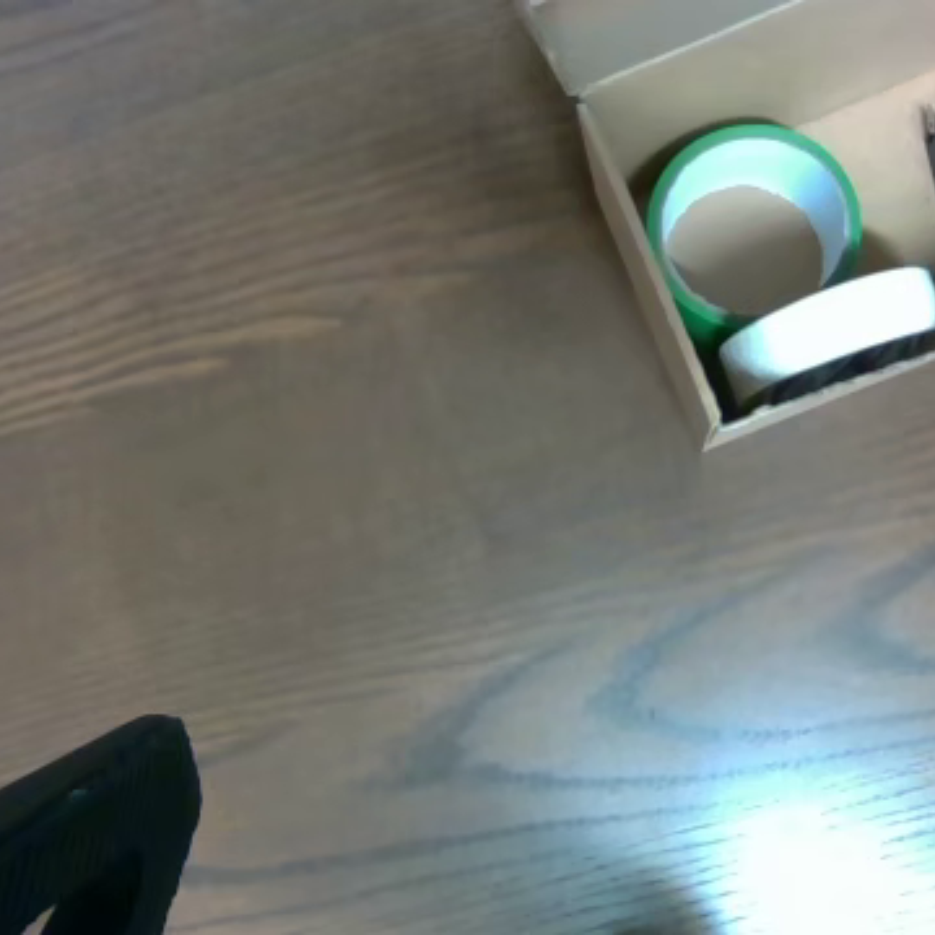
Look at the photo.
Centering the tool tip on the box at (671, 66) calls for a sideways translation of 0.036 meters right.
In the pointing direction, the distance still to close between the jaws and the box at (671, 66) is 0.287 meters.
